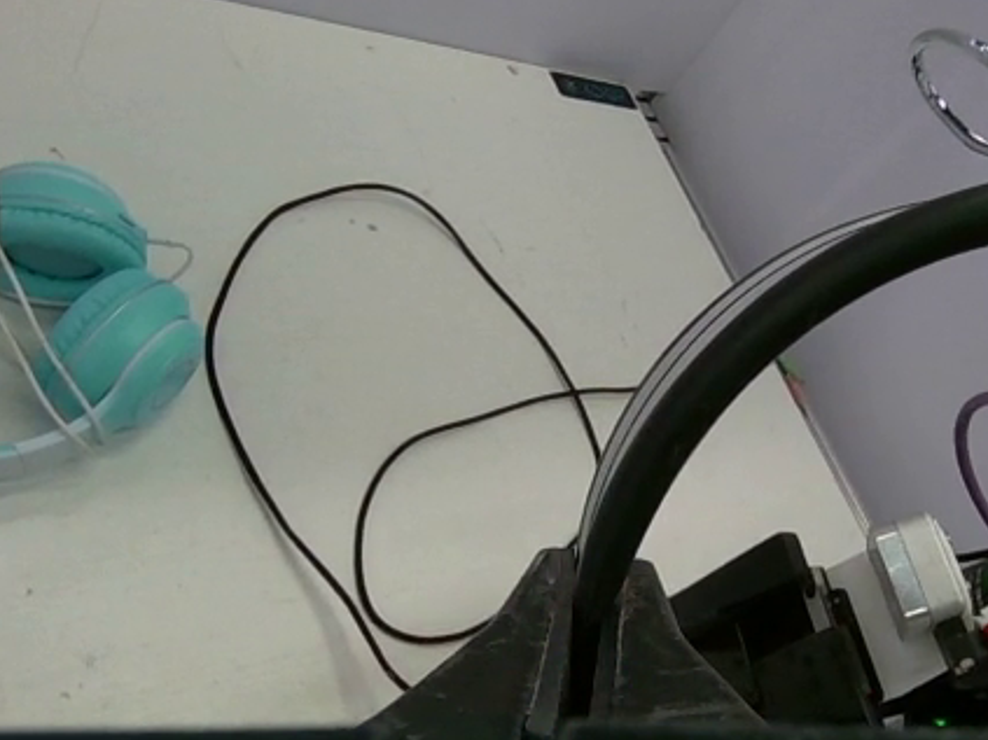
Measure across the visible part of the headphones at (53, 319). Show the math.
Actual size ≈ 16.1 cm
Opposite edges: (53, 164), (53, 468)
Apparent size = 468 - 164 = 304 px
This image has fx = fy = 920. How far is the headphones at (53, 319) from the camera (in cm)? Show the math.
Distance from the camera = focal length · actual size / apparent size = 920 · 16.1 / 304 = 48.7 cm
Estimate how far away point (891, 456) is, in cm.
91.7
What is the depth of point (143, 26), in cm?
65.4
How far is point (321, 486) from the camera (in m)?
0.571
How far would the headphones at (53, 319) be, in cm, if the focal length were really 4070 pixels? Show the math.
Distance from the camera = focal length · actual size / apparent size = 4070 · 16.1 / 304 = 215.5 cm
